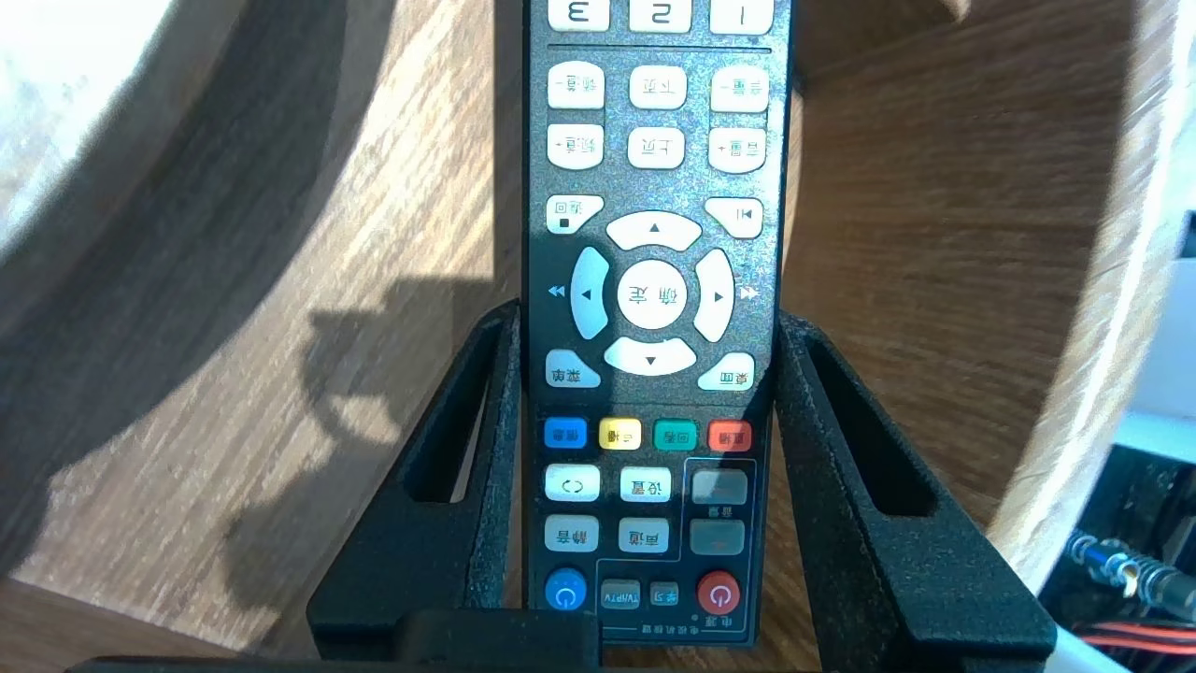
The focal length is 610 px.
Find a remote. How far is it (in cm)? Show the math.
Position in the image: (654, 279)
Edge pixels: (523, 321), (775, 323)
Apparent size = √((775 − 523)² + (323 − 321)²) = 252 px
Physical size ≈ 4.4 cm
Distance = focal length × physical size ÷ apparent size = 610 × 4.4 ÷ 252 = 10.7 cm
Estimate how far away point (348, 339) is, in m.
0.173
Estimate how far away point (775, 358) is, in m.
0.108
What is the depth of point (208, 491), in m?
0.169
